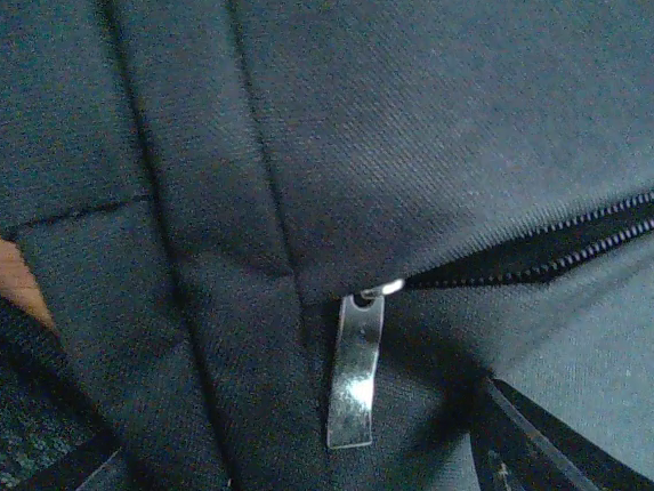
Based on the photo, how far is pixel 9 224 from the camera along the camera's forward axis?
0.06 metres

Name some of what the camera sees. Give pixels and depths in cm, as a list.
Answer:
- zip [613, 227]: 9.3 cm
- student bag [453, 107]: 8.1 cm

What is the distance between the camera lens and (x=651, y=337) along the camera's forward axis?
109mm

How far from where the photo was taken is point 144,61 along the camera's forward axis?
6.9cm

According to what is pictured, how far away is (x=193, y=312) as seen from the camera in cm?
7.4

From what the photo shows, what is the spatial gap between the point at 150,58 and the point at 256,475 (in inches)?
2.86

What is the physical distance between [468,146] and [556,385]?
0.06m

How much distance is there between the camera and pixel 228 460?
78 mm

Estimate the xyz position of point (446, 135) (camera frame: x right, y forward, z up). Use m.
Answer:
(0.022, 0.080, 0.020)

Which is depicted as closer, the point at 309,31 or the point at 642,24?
the point at 309,31

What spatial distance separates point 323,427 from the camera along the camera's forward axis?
84 mm

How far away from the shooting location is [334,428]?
3.30 inches

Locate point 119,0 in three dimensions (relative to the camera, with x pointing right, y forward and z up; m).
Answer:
(-0.032, 0.068, 0.037)

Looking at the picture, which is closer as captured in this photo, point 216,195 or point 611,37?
point 216,195

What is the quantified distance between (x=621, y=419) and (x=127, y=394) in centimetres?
11.5

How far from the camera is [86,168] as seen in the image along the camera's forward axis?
0.216 ft

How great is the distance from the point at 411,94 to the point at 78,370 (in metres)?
0.07

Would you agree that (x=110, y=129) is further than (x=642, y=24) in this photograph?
No
